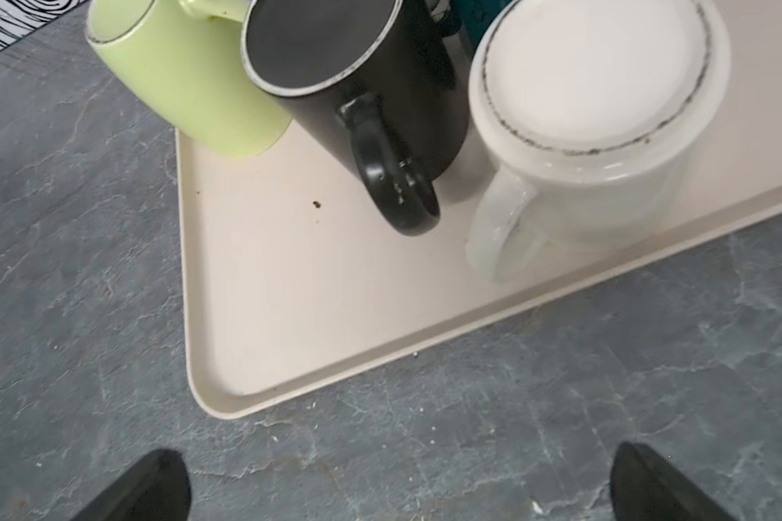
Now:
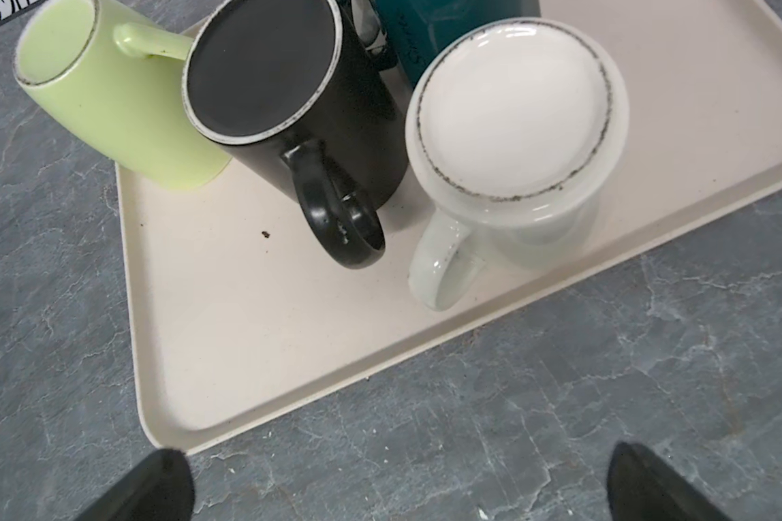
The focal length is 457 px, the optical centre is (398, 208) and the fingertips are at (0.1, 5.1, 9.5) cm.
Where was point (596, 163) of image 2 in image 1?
[690, 112]
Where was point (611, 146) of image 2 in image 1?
[709, 94]
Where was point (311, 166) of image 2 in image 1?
[368, 122]
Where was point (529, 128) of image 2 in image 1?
[611, 76]
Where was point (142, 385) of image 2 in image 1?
[192, 348]
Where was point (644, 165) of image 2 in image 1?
[738, 136]
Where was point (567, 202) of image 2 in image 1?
[654, 158]
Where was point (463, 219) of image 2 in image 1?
[531, 177]
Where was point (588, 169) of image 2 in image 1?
[680, 119]
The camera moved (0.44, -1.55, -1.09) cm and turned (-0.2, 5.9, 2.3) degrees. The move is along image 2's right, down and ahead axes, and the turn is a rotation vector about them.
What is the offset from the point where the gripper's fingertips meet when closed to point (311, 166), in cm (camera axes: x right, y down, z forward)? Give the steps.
Same point in image 1: (368, 122)
Lens distortion: small, but non-square pixels can throw off triangulation
Depth ≈ 18.7 cm
Right of the camera = (x - centre x) * depth / focal length = (311 - 398) * 18.7 / 457 = -3.6 cm
Down from the camera = (y - centre y) * depth / focal length = (166 - 208) * 18.7 / 457 = -1.7 cm
Offset = (right, down, depth) - fingertips = (-3.6, -1.7, 18.7) - (0.1, 5.1, 9.5) = (-3.7, -6.8, 9.2) cm
Would the fingertips close on that exact spot? no
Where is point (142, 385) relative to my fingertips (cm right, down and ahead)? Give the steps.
Same point in image 1: (192, 348)
Lens distortion: small, but non-square pixels can throw off triangulation
Depth ≈ 26.6 cm
Right of the camera ≈ -14.9 cm
Down from the camera ≈ 9.6 cm
Offset = (right, down, depth) - fingertips = (-14.9, 9.6, 26.6) - (0.1, 5.1, 9.5) = (-15.0, 4.5, 17.1) cm
Would the fingertips close on that exact spot? no
